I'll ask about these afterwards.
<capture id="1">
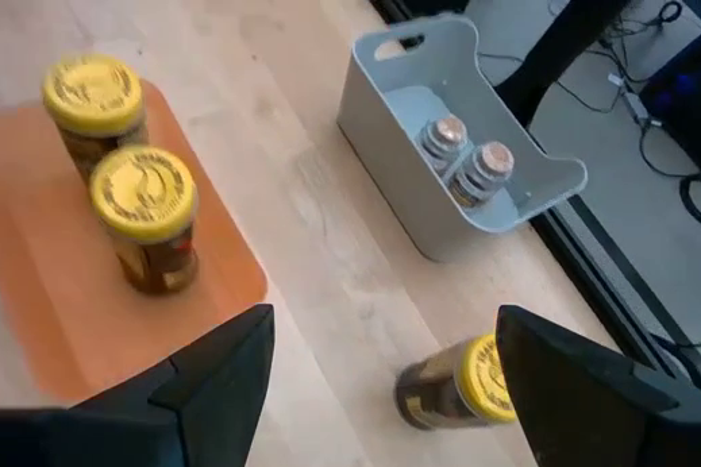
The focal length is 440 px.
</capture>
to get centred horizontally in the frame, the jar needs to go right.
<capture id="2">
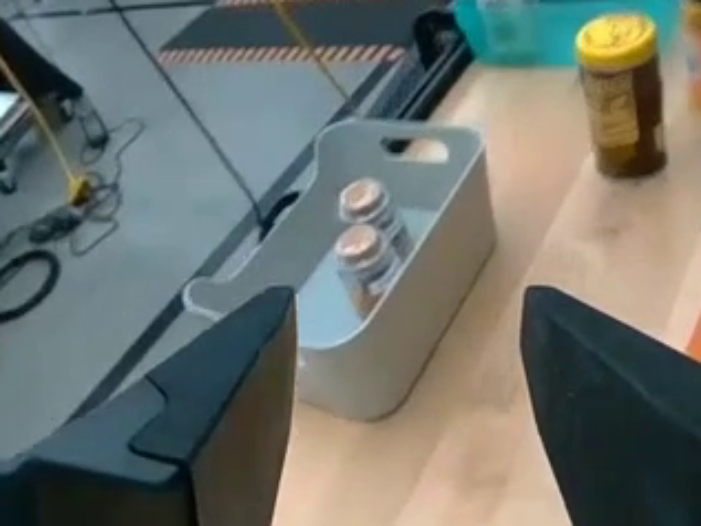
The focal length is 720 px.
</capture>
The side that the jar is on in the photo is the right.
